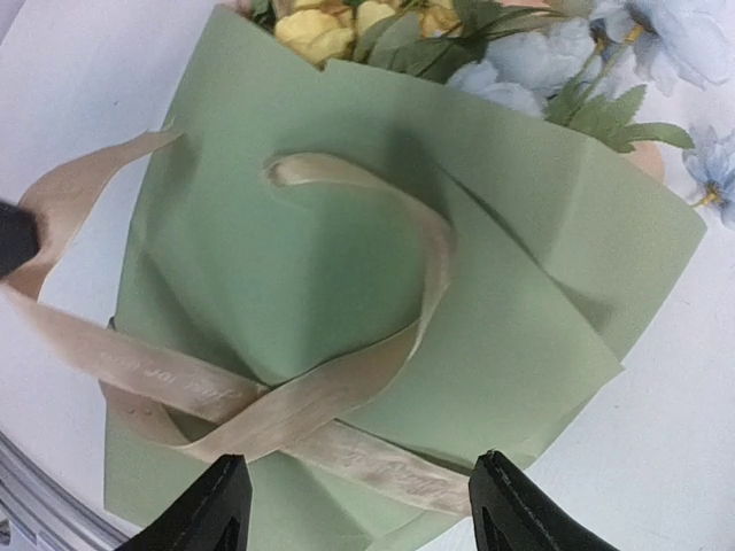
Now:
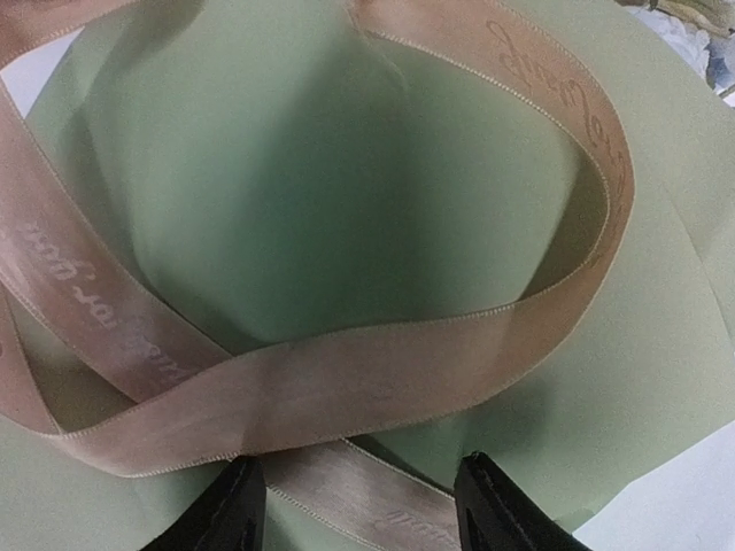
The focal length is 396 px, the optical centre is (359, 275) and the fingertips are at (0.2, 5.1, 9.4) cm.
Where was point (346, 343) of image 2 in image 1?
[324, 371]
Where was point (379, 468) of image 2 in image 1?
[360, 437]
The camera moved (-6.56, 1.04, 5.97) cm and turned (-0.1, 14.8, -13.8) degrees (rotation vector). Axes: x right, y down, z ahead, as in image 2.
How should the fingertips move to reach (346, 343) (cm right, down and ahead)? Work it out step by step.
Match in image 1: (324, 371)
Lens distortion: small
With the camera's turn undone = (324, 371) rotated by (0.1, -14.8, 13.8) degrees = (193, 352)
Disparity in x = 193 - 346 = -153 px
Pixels from centre = 193 - 359 = -166 px
Depth = (focal length * move right - pixels from centre * move ahead) / disparity = (396 * (-6.56) - (-166) * 5.97) / (-153) = (-2597.76 - (-991.02)) / (-153) = -1606.74 / (-153) = 10.5 cm
Right of the camera = (x - centre x) * depth / focal length = (346 - 359) * 10.5 / 396 = -0.3 cm
Down from the camera = (y - centre y) * depth / focal length = (343 - 275) * 10.5 / 396 = 1.8 cm
Offset = (right, down, depth) - fingertips = (-0.3, 1.8, 10.5) - (0.2, 5.1, 9.4) = (-0.5, -3.3, 1.1) cm
Between the fingers? no
